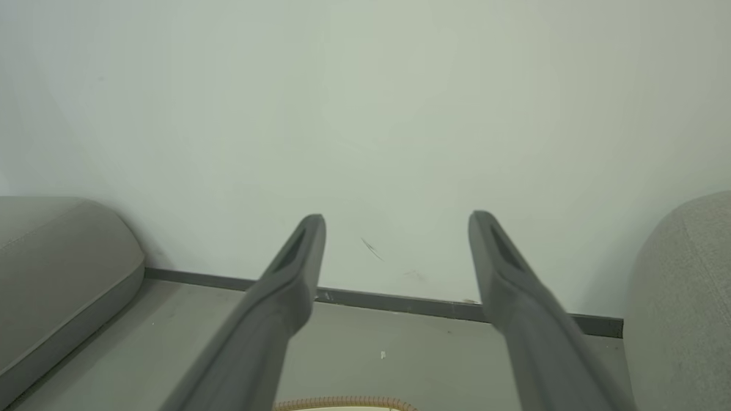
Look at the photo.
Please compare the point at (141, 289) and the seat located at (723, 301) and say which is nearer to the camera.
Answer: The seat located at (723, 301) is closest.
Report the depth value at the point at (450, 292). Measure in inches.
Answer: I'd say 27.2 in.
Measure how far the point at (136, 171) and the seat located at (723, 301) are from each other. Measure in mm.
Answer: Close to 1042 mm.
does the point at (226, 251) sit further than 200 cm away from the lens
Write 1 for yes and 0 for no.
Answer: 0
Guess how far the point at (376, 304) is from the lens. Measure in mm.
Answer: The depth is 794 mm.
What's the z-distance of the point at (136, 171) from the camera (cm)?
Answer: 87.0 cm, roughly.
